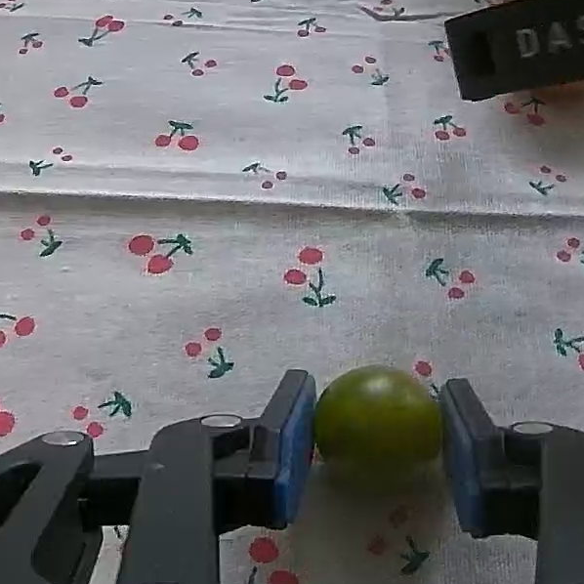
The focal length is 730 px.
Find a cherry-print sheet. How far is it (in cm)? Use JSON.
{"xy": [166, 150], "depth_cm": 21.6}
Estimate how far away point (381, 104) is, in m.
0.237
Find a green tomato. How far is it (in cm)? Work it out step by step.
Position in the image: (378, 419)
Edge pixels: (378, 366), (378, 472)
Apparent span = 472 - 366 = 106 px
True span ≈ 2.1 cm
Distance from the camera = focal length · true span / apparent span = 730 · 2.1 / 106 = 14.5 cm
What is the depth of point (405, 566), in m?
0.144
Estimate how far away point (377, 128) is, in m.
0.230
